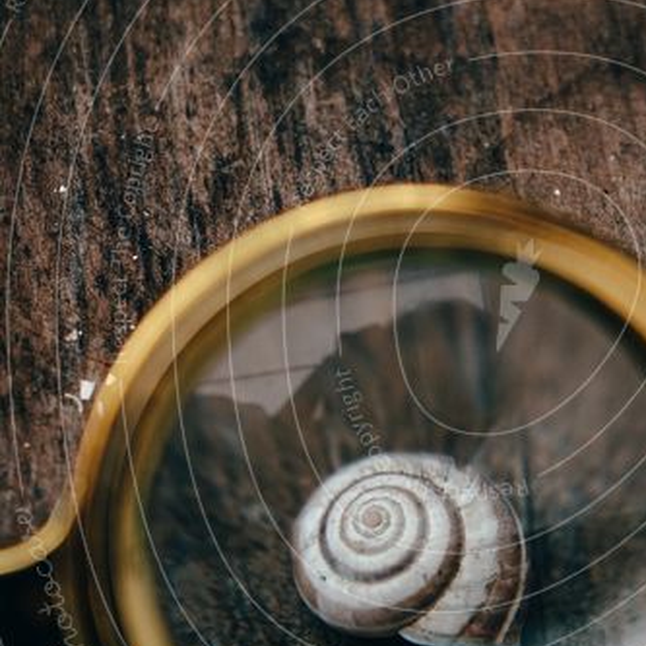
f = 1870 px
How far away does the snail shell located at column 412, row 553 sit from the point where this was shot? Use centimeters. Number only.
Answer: 14.8
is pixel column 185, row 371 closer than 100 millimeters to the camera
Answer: Nope.
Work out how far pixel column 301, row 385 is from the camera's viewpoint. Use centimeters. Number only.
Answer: 16.0
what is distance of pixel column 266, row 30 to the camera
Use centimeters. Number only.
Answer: 17.6
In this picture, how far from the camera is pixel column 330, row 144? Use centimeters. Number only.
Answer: 17.2
